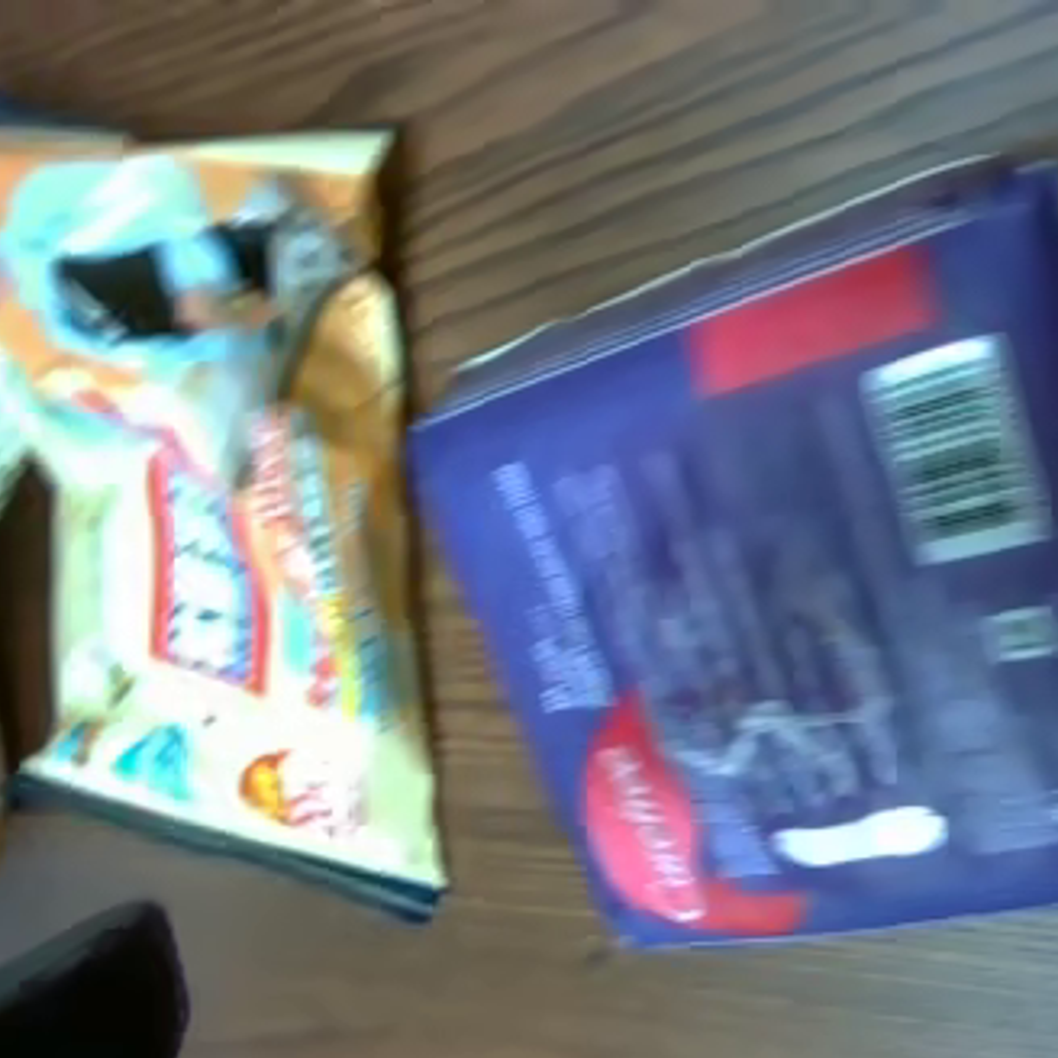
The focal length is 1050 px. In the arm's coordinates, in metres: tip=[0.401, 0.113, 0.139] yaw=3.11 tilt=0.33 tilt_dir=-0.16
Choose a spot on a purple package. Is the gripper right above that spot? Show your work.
Purple package: pixel (788, 488)
Going straight down, the gripper lands at: (856, 603)
Error right in the image ~ -0.012 m
Error up in the image ~ 0.019 m
Image right, in the arm's axes = (cos(yaw), sin(yaw)) = (cos(3.11), sin(3.11)) = (-1.000, 0.032)
Image up, in the arm's axes = (-sin(yaw), cos(yaw)) = (-0.032, -1.000)
Move = error right * image right + error up * image up = -0.012 * (-1.000, 0.032) + 0.019 * (-0.032, -1.000) = (0.011, -0.019) m
New position = tip + move = (0.401, 0.113) + (0.011, -0.019) = (0.412, 0.094) m
Length of the move = sqrt(0.011**2 + (-0.019)**2) = 0.022 m
Lined up (within 0.02 m)? 0.022 >= 0.02, so no
